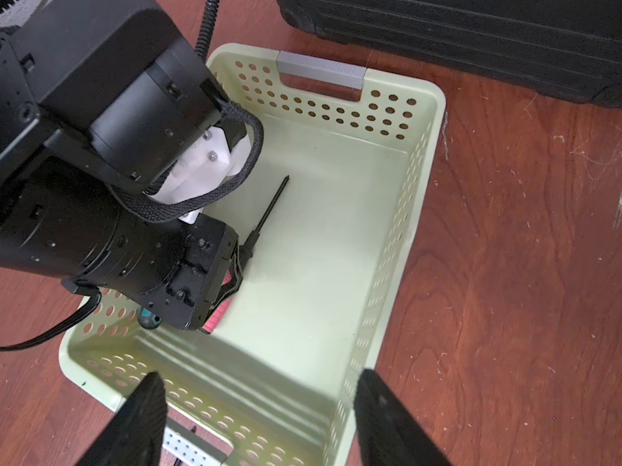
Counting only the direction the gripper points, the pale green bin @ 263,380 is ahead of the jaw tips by 12.9 centimeters.
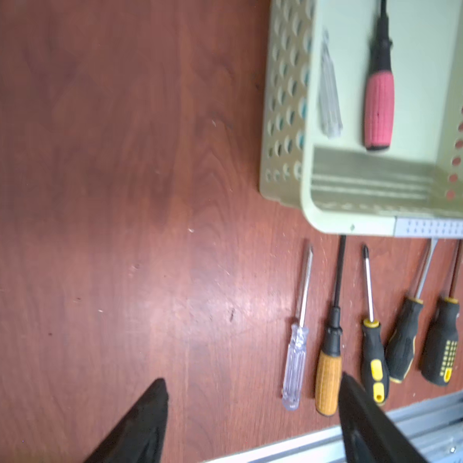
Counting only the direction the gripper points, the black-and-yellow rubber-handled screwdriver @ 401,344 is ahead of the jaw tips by 12.9 centimeters.
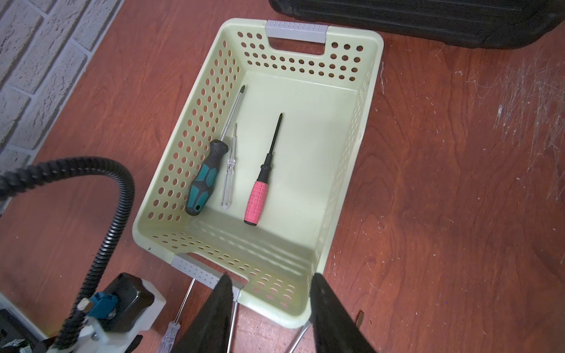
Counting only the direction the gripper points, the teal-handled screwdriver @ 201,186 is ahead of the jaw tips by 17.7 centimeters.
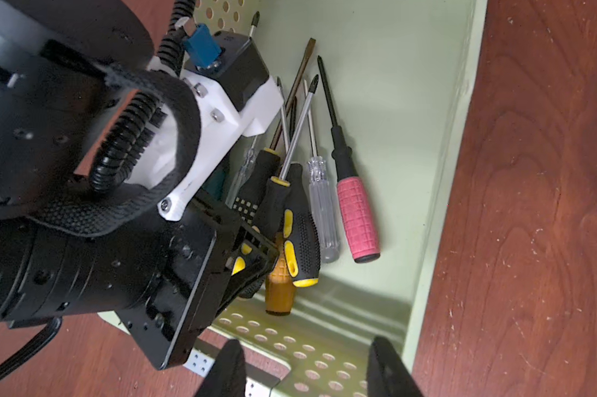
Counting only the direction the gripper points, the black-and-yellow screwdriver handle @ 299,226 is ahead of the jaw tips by 15.6 centimeters.
